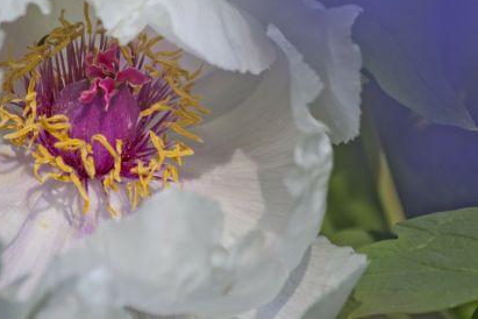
Input: What's the depth to the ring of stamens near (79, 153)?
Output: 49.9 cm
Input: distance from camera to the pink pistil near (109, 76)?
Output: 50.8 cm
Input: Which is at a greater distance from the camera, the spot at (180, 163) or the spot at (169, 264)?
Output: the spot at (180, 163)
Input: For this image, determine the depth of the spot at (375, 218).
Output: 54.9 cm
Input: Can you tell how far the white petal near (173, 260) is from the camera?
Output: 42.7 cm
